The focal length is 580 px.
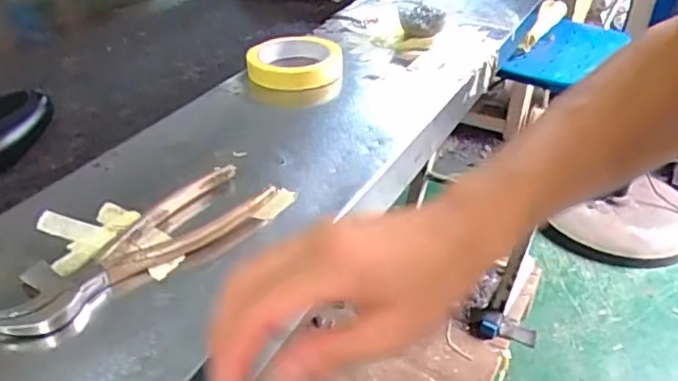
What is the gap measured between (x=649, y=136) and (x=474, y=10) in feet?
1.667

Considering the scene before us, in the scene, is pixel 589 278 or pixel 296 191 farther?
pixel 589 278

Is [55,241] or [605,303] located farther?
[605,303]

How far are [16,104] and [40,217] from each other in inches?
8.83

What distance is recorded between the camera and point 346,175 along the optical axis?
49.5 centimetres

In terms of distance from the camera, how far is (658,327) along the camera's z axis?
1.322 metres

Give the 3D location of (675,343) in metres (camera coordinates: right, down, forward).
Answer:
(0.742, 0.336, 1.286)

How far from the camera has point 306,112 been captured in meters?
0.592

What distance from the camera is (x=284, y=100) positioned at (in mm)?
610

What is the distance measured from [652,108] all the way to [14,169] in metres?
0.549

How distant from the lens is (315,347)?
28.8 centimetres

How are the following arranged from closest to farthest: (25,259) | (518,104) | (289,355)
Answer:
(289,355)
(25,259)
(518,104)

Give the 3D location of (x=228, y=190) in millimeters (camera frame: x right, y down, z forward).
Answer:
(-91, 0, 482)

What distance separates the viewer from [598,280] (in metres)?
1.435

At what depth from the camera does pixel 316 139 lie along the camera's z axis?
53.2 centimetres

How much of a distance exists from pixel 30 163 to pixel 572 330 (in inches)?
44.97

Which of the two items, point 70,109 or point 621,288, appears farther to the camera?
point 621,288

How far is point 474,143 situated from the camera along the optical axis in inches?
76.27

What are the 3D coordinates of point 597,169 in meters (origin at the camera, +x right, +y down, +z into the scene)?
(0.167, -0.013, 0.377)

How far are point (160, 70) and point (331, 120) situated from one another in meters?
0.310

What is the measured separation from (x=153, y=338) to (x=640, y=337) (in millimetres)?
1252

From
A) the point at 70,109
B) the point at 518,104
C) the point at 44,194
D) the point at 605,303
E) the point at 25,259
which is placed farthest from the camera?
the point at 518,104

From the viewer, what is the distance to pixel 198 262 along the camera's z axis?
1.328 feet
